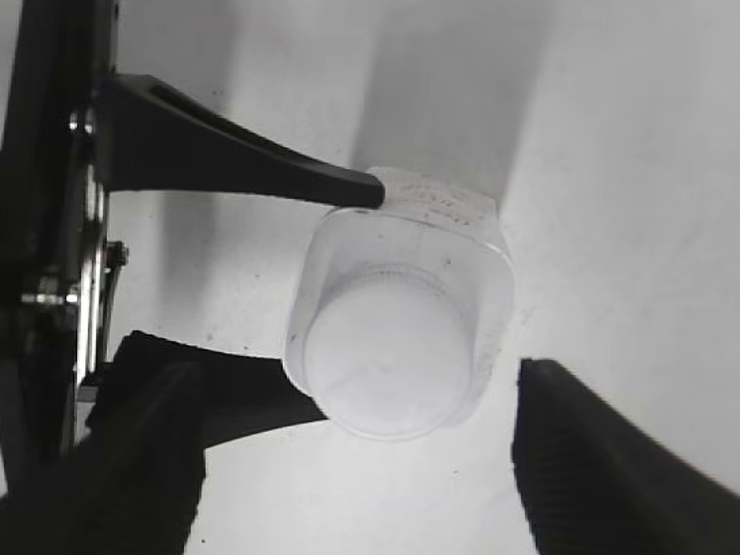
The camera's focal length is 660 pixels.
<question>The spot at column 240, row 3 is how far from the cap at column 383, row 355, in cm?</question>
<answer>16.6 cm.</answer>
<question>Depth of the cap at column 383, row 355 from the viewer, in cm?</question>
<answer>14.1 cm.</answer>
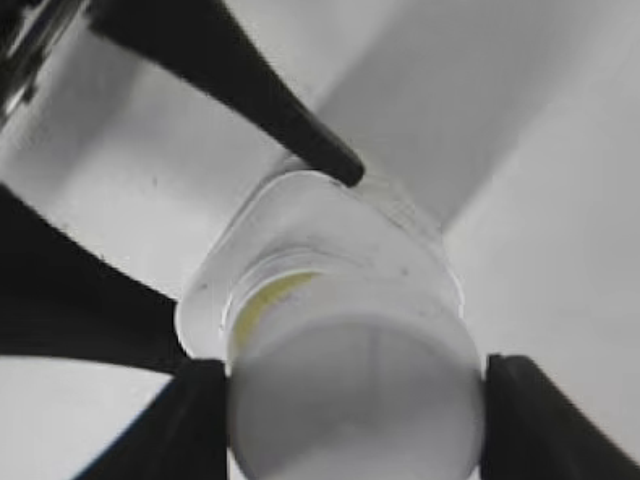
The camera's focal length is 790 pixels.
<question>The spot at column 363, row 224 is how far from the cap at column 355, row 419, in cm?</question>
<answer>6.7 cm.</answer>
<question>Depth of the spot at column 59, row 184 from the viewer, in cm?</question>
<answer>28.0 cm.</answer>
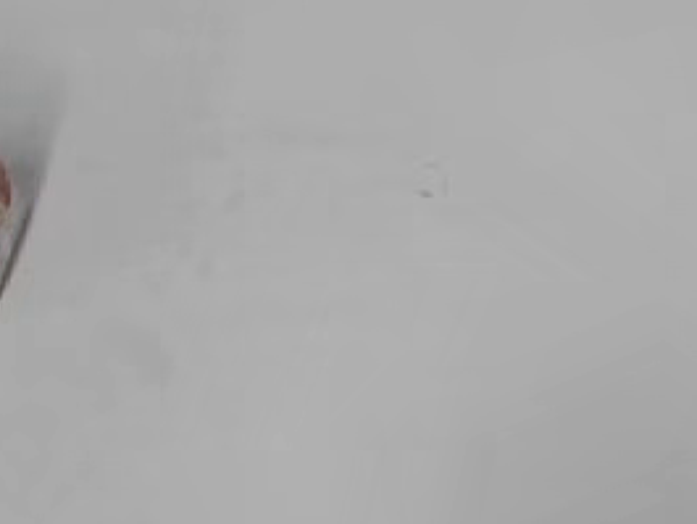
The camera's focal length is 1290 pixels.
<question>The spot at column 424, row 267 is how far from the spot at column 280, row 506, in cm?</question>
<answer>10.6 cm.</answer>
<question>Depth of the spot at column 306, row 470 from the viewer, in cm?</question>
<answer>40.9 cm.</answer>
